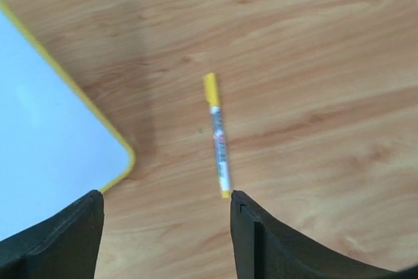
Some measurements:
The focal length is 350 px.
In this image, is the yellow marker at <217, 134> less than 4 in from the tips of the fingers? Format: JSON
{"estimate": false}
